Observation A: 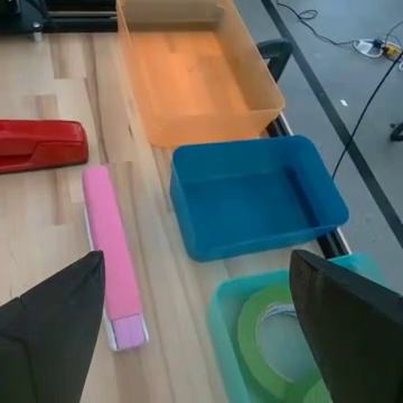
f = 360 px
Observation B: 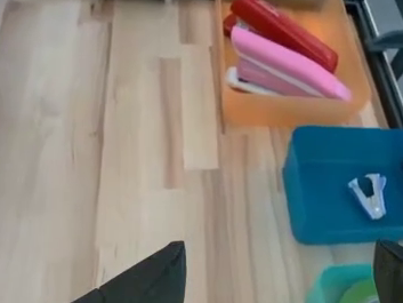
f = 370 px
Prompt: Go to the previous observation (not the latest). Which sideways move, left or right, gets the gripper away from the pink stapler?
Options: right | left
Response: right

